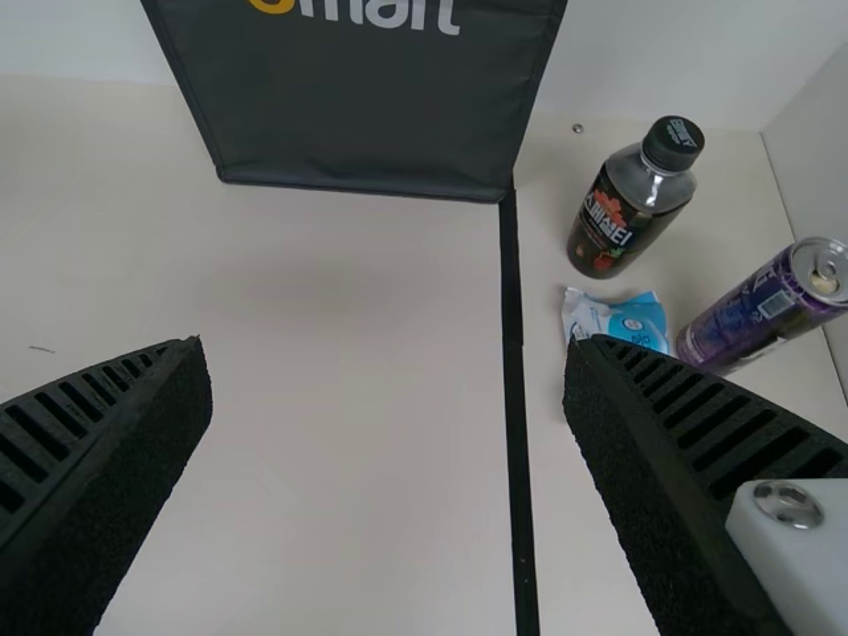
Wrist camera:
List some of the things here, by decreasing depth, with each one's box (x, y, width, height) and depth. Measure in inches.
1. blue white plastic packet: [562, 288, 107, 66], 16.9 in
2. dark plastic bottle: [567, 117, 138, 161], 15.8 in
3. purple soda can: [676, 237, 172, 138], 13.8 in

